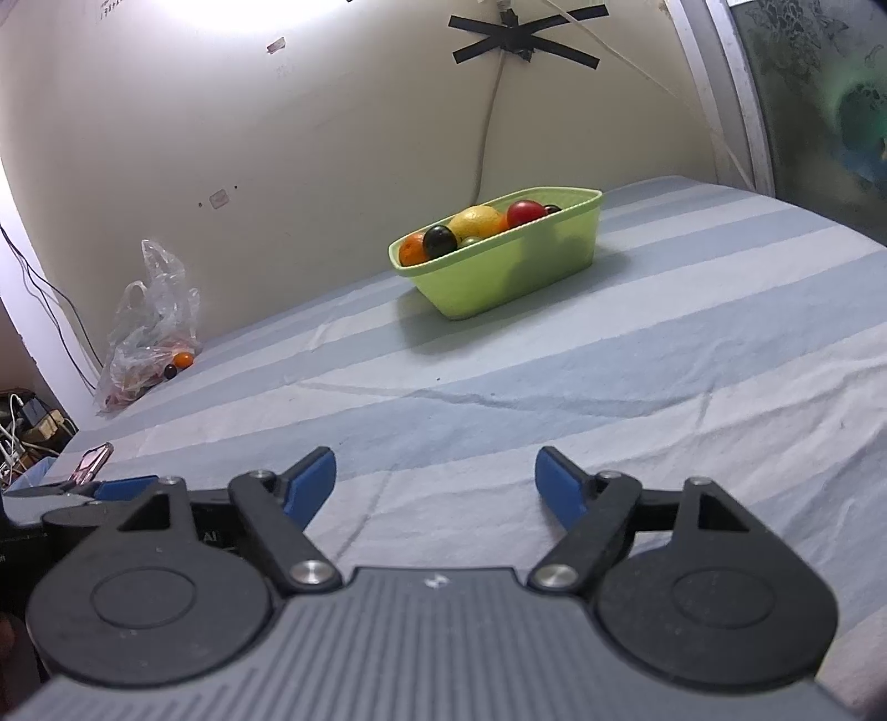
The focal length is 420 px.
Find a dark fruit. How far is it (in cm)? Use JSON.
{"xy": [438, 241], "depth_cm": 30.4}
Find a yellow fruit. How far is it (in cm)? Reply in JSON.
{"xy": [482, 221], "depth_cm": 31.9}
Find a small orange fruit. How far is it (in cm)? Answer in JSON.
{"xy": [411, 251], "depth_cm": 32.7}
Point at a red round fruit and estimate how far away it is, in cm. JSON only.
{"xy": [525, 211], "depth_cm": 27.5}
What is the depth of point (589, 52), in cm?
41.6
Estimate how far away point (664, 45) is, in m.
0.388
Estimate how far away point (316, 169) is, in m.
0.532
